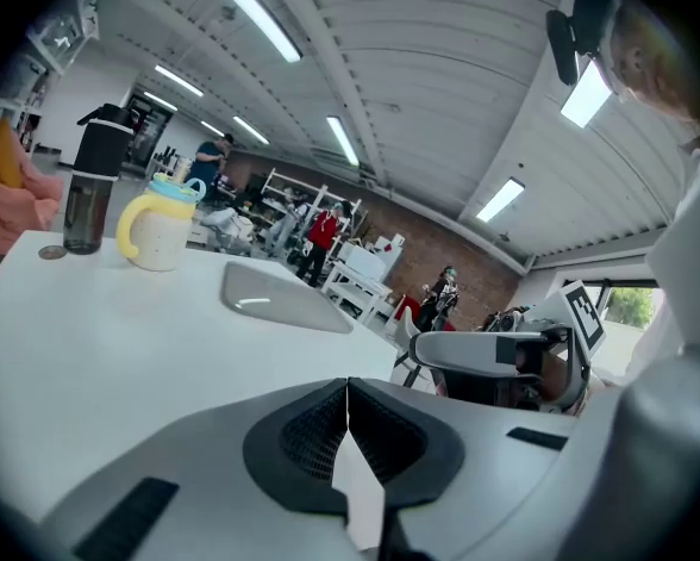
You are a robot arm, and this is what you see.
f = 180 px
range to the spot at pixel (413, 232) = 3622 mm
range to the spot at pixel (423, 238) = 3565 mm
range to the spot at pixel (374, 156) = 2964 mm
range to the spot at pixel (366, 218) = 3869 mm
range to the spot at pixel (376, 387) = 86 mm
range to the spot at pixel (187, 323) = 198 mm
